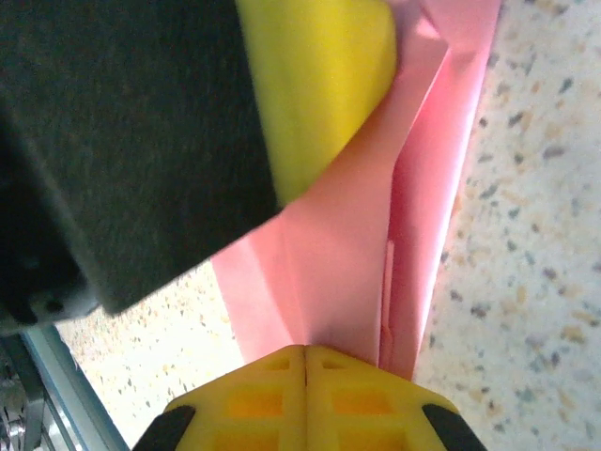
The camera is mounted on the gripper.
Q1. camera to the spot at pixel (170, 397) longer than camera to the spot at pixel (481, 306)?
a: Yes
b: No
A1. a

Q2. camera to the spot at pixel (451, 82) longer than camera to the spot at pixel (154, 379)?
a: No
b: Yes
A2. a

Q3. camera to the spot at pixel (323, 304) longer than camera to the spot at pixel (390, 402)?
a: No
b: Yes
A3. b

